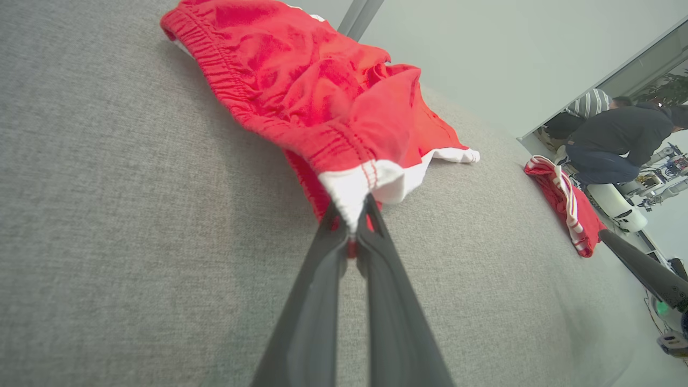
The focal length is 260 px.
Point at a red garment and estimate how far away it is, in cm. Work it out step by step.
Pixel: (570, 202)
Edge pixels: (537, 155), (595, 245)
Size in the image = sqrt((595 - 537)^2 + (245 - 155)^2) = 107 px
Real size: about 16.3 cm
Distance = focal length * real size / size in the image = 260 * 16.3 / 107 = 39.6 cm
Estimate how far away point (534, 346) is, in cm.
22.3
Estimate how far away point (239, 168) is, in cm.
15.4
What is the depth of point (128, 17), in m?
0.171
